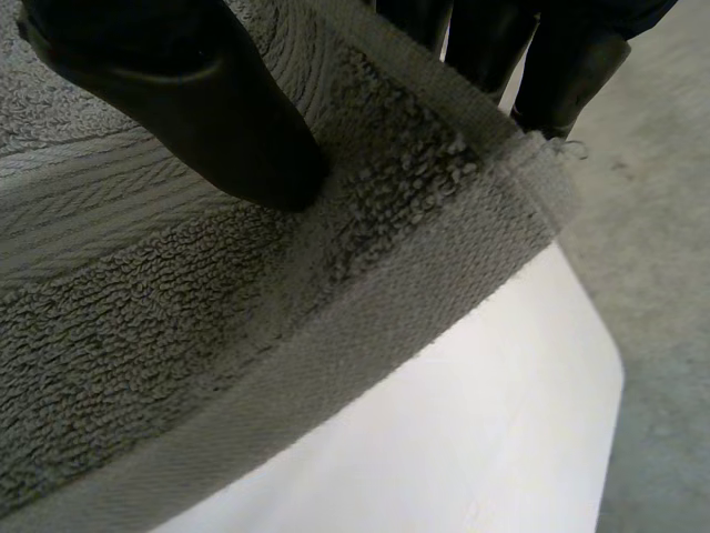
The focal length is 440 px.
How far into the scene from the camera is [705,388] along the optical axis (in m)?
0.534

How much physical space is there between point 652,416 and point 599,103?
0.416m

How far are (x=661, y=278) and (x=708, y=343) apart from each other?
0.307 feet

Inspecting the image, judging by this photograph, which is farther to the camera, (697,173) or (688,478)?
(688,478)

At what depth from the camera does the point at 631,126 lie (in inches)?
19.31

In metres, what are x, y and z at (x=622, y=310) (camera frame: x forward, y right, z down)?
(0.560, 0.351, 0.061)

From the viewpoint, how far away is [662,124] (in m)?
0.474

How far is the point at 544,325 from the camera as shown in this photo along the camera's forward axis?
46.1cm

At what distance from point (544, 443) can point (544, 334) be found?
0.117 metres

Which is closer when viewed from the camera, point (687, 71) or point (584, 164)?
point (687, 71)

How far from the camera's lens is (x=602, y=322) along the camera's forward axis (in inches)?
22.73

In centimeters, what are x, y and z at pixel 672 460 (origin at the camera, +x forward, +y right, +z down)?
(58.4, 43.4, 26.6)

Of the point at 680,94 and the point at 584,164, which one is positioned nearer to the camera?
the point at 680,94

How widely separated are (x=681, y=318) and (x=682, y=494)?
0.865 ft

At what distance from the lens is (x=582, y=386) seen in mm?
468

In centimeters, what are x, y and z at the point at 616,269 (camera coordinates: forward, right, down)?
(54.8, 33.5, 0.8)

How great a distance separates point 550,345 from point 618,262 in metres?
0.178

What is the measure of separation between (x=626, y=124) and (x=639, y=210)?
101 mm

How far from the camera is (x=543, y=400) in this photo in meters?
0.404

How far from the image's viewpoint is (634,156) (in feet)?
1.636

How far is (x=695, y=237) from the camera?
0.490m
